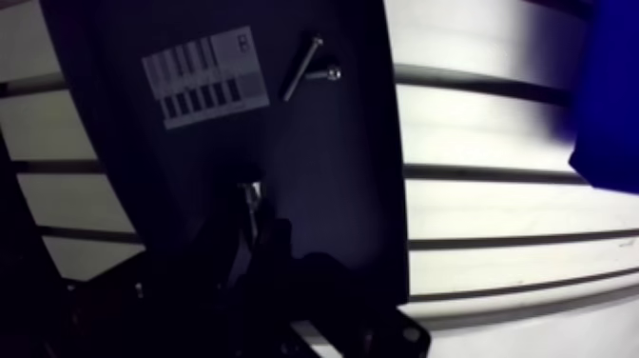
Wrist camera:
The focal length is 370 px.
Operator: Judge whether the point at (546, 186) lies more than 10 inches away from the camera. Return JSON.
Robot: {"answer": false}
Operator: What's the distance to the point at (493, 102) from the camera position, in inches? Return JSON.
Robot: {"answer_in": 6}
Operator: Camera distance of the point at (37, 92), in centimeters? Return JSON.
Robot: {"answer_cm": 15}
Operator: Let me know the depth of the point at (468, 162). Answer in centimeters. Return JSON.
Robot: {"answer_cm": 18}
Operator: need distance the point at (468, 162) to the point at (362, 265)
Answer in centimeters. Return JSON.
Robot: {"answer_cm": 8}
